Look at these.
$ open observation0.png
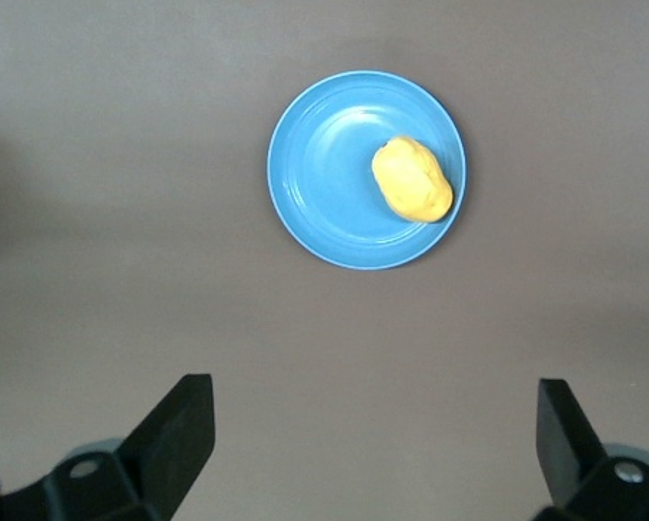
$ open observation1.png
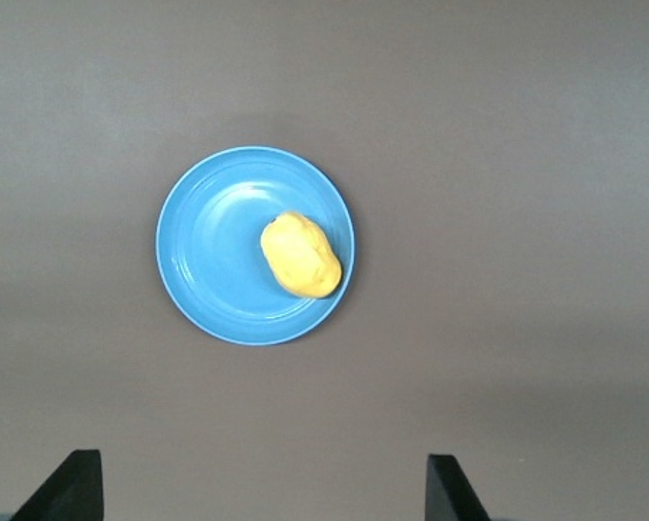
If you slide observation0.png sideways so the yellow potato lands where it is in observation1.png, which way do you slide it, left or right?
left

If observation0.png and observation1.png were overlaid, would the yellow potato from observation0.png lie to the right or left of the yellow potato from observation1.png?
right

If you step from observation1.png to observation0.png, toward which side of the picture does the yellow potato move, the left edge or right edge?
right edge

